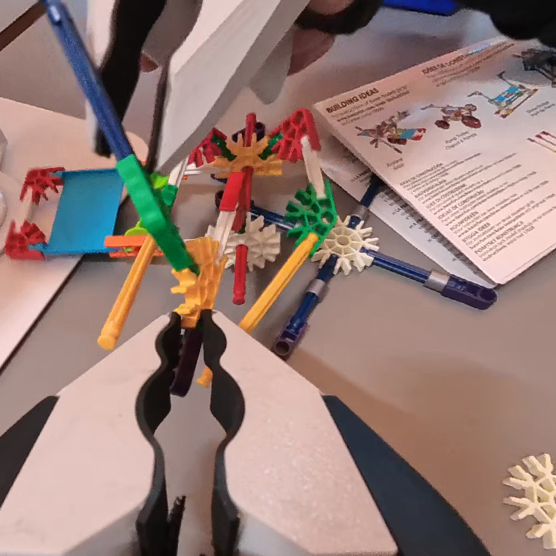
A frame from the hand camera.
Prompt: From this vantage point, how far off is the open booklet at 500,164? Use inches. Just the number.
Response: 11.0

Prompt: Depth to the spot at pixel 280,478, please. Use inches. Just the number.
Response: 2.8

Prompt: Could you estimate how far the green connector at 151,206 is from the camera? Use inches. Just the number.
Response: 4.7

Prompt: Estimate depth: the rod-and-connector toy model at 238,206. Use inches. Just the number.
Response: 7.9

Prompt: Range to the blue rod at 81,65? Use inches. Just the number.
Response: 4.7

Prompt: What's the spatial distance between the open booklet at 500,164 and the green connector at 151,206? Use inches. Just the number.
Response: 8.8

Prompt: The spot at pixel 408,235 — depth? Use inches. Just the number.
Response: 10.5

